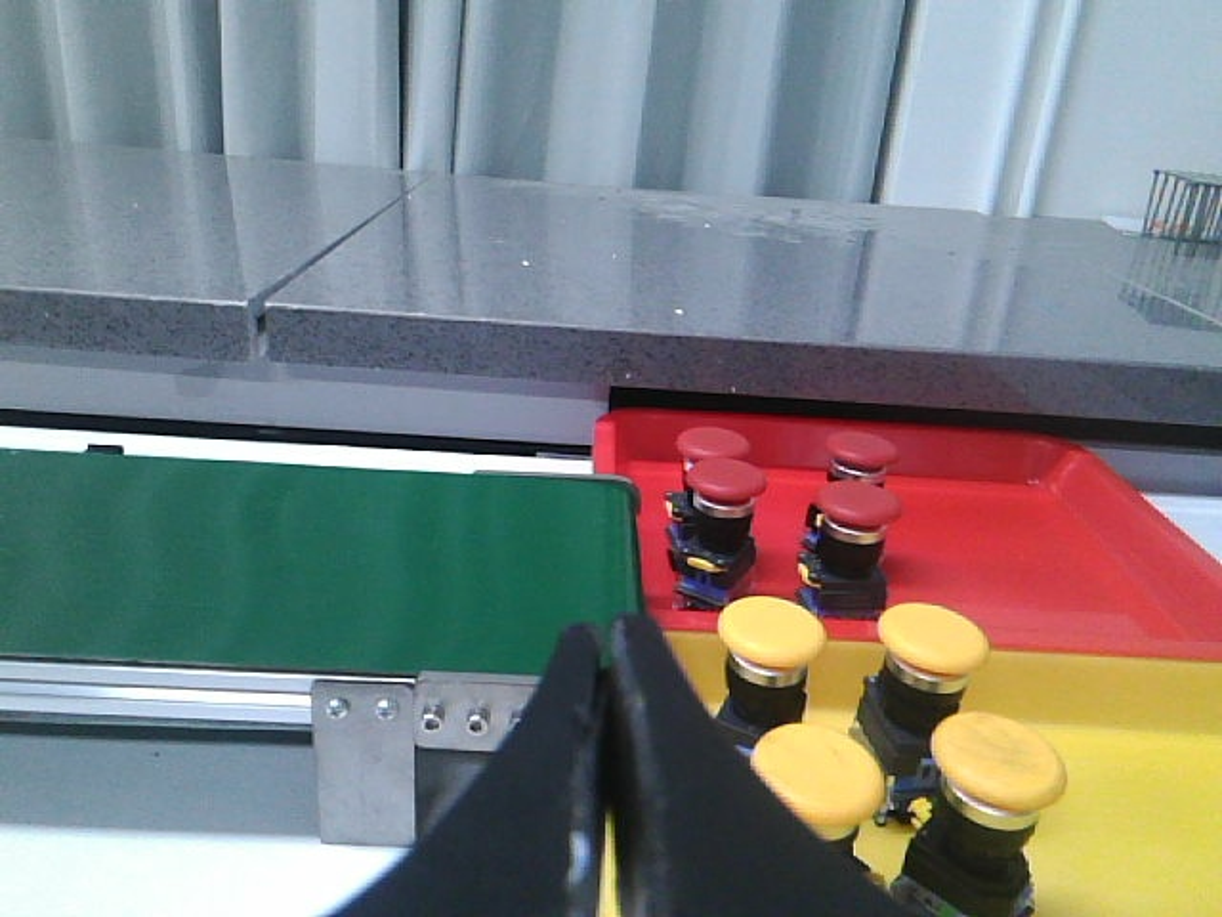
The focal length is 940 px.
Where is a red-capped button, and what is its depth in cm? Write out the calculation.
Position in the image: (854, 505)
Edges: (819, 492), (896, 517)
Span in the image = √((896 − 819)² + (517 − 492)²) = 81 px
True span ≈ 3.5 cm
Depth = focal length × true span / span in the image = 940 × 3.5 / 81 = 40.6 cm
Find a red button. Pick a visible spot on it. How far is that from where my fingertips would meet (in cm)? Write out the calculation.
Where the fingertips would meet: pixel (629, 694), depth ≈ 11.7 cm
Red button: pixel (860, 449), depth ≈ 47.9 cm
Forward = object depth − fingertip depth = 47.9 − 11.7 = 36.2 cm
Right of the fingertips ≈ 12.7 cm
Down from the fingertips ≈ -2.5 cm
Straight-line distance = √(forward² + right² + down²) = √(36.2² + 12.7² + (-2.5)²) = 38.4 cm
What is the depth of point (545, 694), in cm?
9.3
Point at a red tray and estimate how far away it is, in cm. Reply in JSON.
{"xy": [1020, 533], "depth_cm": 56.7}
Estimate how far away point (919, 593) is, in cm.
49.9
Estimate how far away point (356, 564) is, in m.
0.363
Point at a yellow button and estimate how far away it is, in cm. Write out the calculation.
Position in the image: (770, 631)
Edges: (722, 612), (818, 651)
Span in the image = √((818 − 722)² + (651 − 612)²) = 104 px
True span ≈ 3.6 cm
Depth = focal length × true span / span in the image = 940 × 3.6 / 104 = 32.5 cm
